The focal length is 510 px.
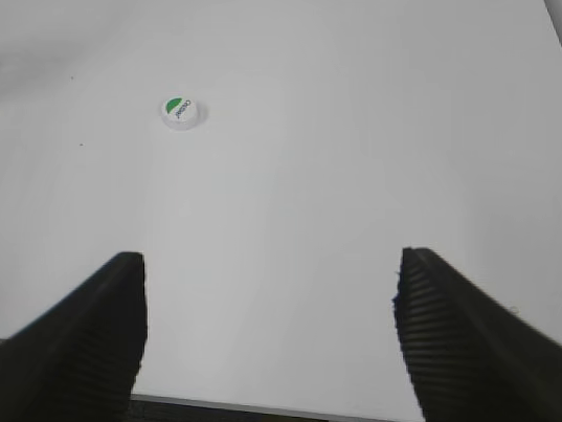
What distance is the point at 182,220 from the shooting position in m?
0.400

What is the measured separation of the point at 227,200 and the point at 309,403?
16.3cm

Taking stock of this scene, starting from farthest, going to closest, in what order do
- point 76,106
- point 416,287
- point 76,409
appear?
point 76,106 → point 416,287 → point 76,409

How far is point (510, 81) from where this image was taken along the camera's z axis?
0.523 m

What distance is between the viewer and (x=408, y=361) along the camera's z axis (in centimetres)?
11.7

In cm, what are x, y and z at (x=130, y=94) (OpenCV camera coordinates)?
(-13.8, -10.6, 46.5)

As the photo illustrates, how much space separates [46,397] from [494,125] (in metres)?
0.488

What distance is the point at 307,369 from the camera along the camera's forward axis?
1.146 ft

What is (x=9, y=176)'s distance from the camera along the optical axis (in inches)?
16.01

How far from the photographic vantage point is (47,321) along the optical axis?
8.8 centimetres

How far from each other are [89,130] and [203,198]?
0.120 metres

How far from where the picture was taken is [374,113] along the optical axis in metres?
0.481

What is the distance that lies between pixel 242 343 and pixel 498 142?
29.9 cm

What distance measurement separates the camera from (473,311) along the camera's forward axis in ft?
0.297

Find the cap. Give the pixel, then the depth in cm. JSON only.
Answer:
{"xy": [181, 111], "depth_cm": 44.7}

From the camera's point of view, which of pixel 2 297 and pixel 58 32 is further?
pixel 58 32

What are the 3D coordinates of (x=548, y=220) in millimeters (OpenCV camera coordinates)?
(223, 8, 432)
